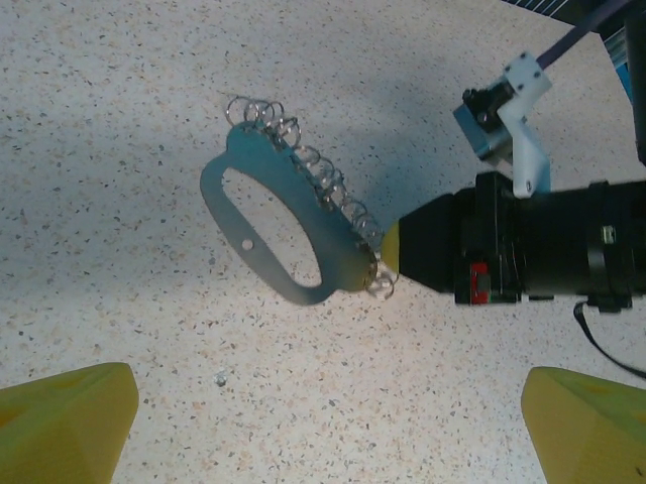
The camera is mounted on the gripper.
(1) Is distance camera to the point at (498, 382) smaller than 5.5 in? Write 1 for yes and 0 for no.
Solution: 0
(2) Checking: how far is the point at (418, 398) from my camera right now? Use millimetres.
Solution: 276
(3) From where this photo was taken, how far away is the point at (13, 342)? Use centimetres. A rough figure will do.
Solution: 19
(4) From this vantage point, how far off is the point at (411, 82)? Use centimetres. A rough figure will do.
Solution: 39
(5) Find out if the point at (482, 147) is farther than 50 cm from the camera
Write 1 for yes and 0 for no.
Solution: 0
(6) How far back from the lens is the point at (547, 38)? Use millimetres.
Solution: 547
